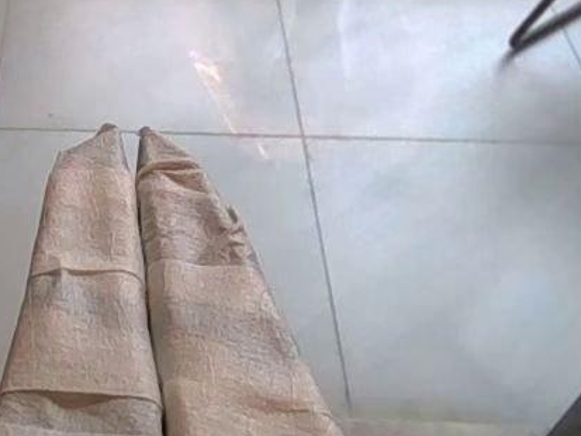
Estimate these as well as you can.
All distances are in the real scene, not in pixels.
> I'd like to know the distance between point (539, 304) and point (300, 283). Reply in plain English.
The real-world distance between point (539, 304) and point (300, 283) is approximately 1.2 ft.
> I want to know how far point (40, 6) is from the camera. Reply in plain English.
The distance from the camera to point (40, 6) comes out to 6.1 ft.
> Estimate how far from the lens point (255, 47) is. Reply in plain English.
Looking through the camera, point (255, 47) is about 6.2 ft away.
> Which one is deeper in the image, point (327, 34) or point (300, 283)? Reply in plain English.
Of point (300, 283) and point (327, 34), the one sitting further away is point (327, 34).
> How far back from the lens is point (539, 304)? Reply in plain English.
Along the camera's viewing axis, point (539, 304) is 5.2 ft out.
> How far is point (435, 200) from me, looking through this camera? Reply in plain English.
Seen from the camera, point (435, 200) lies at a depth of 5.6 ft.
